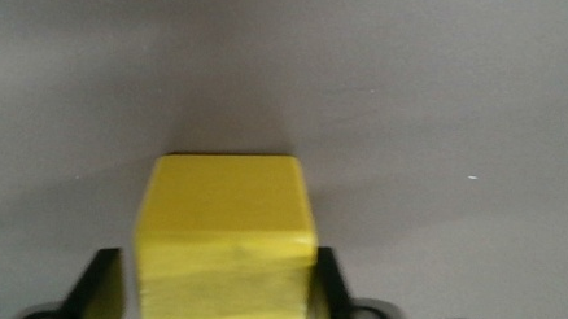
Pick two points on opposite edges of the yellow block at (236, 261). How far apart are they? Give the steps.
True size ~ 5.0 cm
Endpoints: (136, 261), (313, 261)
Apparent size = 313 - 136 = 177 px
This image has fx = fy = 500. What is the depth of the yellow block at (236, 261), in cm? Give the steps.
Depth = focal length * true size / apparent size = 500 * 5.0 / 177 = 14.1 cm
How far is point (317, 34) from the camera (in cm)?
16.6
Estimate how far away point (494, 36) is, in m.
0.167
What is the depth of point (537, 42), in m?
0.168
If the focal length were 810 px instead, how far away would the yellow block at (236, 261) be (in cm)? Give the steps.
Depth = focal length * true size / apparent size = 810 * 5.0 / 177 = 22.9 cm
